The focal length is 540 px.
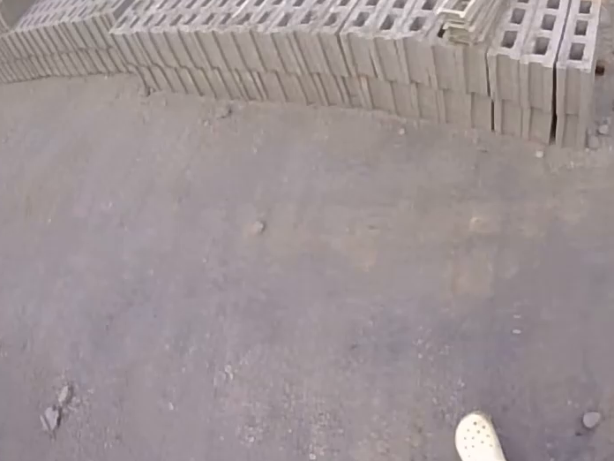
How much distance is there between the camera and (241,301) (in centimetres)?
180.5

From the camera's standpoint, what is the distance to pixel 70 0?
270.0 cm

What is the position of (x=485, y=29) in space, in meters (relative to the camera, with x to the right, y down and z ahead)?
(0.473, -0.579, 1.404)

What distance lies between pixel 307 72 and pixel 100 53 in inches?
57.44

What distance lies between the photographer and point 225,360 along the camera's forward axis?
1703 millimetres

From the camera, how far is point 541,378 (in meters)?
1.30

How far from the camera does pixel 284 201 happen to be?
1936 millimetres

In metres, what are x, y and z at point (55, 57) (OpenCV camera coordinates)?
(-1.621, -1.022, 2.973)

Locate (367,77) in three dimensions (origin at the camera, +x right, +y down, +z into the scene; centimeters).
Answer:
(19.3, -53.7, 186.0)

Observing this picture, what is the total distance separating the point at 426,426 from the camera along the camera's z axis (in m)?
1.35

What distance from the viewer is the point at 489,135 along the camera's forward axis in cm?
173.8

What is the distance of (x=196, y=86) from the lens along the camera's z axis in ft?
7.79

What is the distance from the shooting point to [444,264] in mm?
1614
